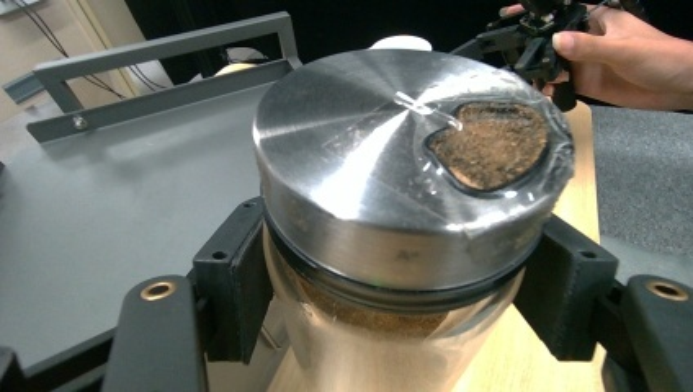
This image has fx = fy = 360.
Question: What is the depth value of point (599, 286) in metres?
Answer: 0.068

Question: What is the distance between point (577, 293) and point (231, 15), measured point to point in metres?
Answer: 1.442

Question: Depth-wise, which is further back, point (231, 15) or point (615, 95)?
Answer: point (231, 15)

Question: quick check: point (590, 204) or point (577, 293) closer to cam?
Answer: point (577, 293)

Question: distance camera point (232, 327)
Measure in metres.
Answer: 0.071

Question: Compute the depth of point (125, 105) in camera coordinates. Measure in metres.
Answer: 0.297

Question: Kindly provide the distance between point (232, 327) and point (615, 95). Measure in metres.
Answer: 0.408

Question: What distance separates point (125, 105) from point (590, 204) in metres?
Answer: 0.449

